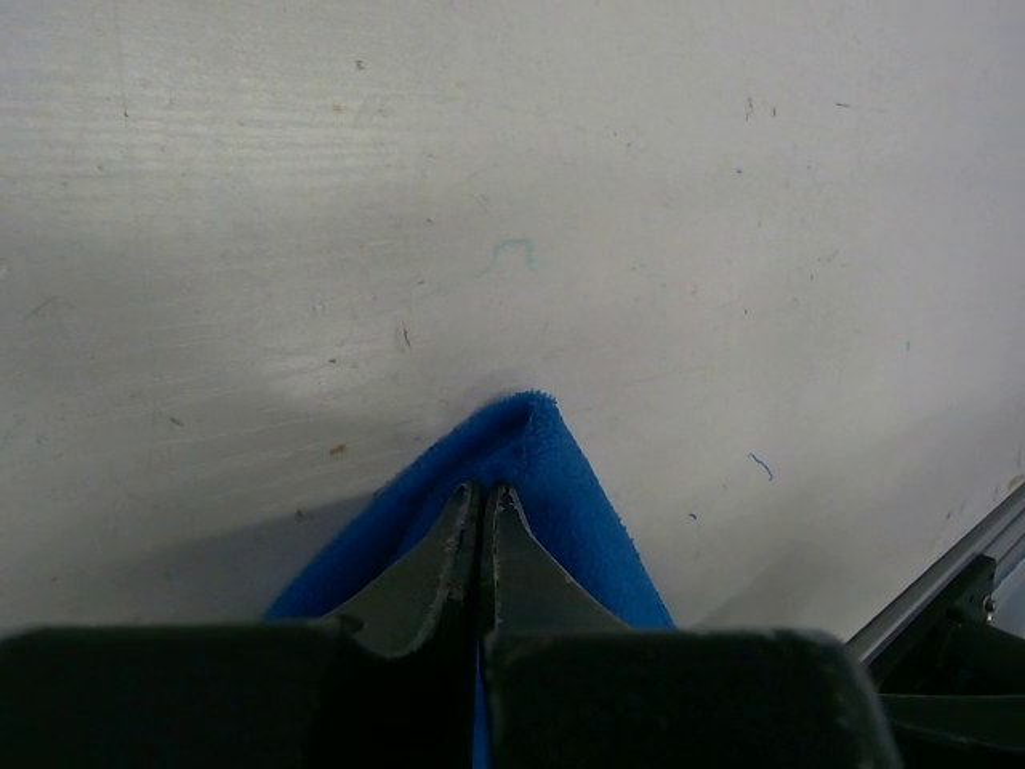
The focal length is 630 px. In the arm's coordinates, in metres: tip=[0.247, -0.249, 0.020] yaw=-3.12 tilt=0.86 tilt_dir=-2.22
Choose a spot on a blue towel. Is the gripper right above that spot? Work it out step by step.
Blue towel: pixel (518, 441)
Spot straight below the gripper: (469, 482)
Error right in the picture ≈ 0.012 m
Error up in the picture ≈ 0.010 m
Picture right, in the arm's axes = (cos(yaw), sin(yaw)) = (cos(-3.12), sin(-3.12)) = (-1.000, -0.022)
Picture up, in the arm's axes = (-sin(yaw), cos(yaw)) = (0.022, -1.000)
Move = error right × picture right + error up × picture up = 0.012 × (-1.000, -0.022) + 0.010 × (0.022, -1.000) = (-0.012, -0.010) m
New position = tip + move = (0.247, -0.249) + (-0.012, -0.010) = (0.235, -0.259) m
Distance to move = √((-0.012)² + (-0.010)²) = 0.016 m
Lined up (within 0.02 m)? 0.016 < 0.02, so yes
